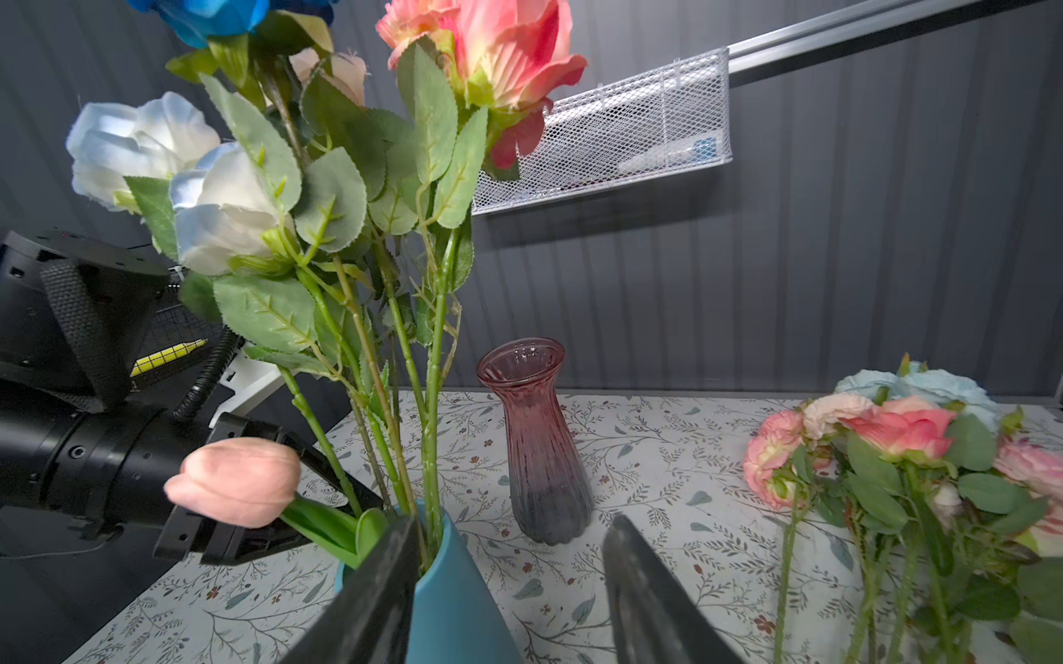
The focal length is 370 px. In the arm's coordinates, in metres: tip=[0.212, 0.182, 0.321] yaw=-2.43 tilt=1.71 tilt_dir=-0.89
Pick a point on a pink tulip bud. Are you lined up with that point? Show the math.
Pink tulip bud: at (236, 480)
Going straight down, the gripper lands: below the picture
Error right in the picture: about -0.137 m
Error up in the picture: about 0.074 m
Picture right, in the arm's axes = (cos(yaw), sin(yaw)) = (cos(-2.43), sin(-2.43)) = (-0.757, -0.653)
Picture up, in the arm's axes = (-sin(yaw), cos(yaw)) = (0.653, -0.757)
Move = error right * picture right + error up * picture up = -0.137 * (-0.757, -0.653) + 0.074 * (0.653, -0.757) = (0.152, 0.033) m
Goal = tip + move = (0.212, 0.182) + (0.152, 0.033) = (0.364, 0.215) m
Distance to move = sqrt(0.152^2 + 0.033^2) = 0.156 m
Lined up (within 0.02 m)? 0.156 >= 0.02, so no
